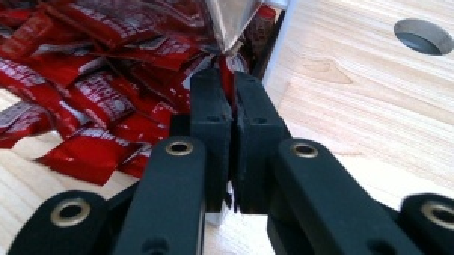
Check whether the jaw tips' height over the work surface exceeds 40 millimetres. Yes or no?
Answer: Yes
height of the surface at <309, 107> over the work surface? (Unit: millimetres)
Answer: 0
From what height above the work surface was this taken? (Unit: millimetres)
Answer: 191
